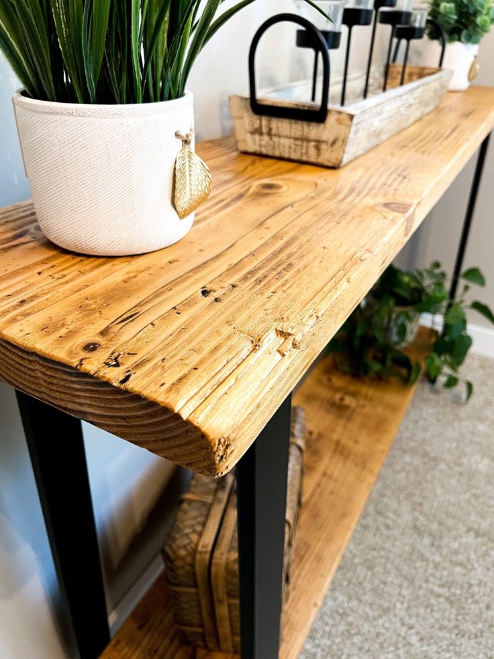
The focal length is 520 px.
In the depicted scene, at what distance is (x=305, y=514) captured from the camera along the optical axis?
1.17 meters

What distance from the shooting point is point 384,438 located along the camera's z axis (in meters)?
1.41

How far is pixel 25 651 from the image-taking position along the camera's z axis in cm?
73

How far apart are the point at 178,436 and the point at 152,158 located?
0.75 ft

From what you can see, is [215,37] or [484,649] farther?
[484,649]

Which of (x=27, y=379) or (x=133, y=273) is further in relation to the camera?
(x=133, y=273)

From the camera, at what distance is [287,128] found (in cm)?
71

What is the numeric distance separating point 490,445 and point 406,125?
3.33ft

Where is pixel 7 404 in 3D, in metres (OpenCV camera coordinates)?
(-0.29, 0.09, 0.63)

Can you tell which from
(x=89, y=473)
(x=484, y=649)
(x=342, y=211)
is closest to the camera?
(x=342, y=211)

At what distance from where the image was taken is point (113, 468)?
861mm

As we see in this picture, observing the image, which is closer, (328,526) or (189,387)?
(189,387)

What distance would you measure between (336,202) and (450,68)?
97 cm

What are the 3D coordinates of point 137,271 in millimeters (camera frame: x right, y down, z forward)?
(-88, -47, 424)

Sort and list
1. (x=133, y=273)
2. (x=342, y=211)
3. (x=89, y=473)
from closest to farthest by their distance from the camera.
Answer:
1. (x=133, y=273)
2. (x=342, y=211)
3. (x=89, y=473)

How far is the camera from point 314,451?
136 centimetres

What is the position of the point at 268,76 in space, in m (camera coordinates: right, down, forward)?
(0.04, -0.48, 0.99)

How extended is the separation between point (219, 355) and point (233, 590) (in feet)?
1.98

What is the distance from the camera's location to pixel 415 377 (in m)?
1.56

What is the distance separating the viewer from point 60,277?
41 cm

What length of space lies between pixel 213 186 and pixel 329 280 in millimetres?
257

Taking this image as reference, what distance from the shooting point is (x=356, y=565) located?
1160mm

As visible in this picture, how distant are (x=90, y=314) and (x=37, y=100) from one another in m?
0.17
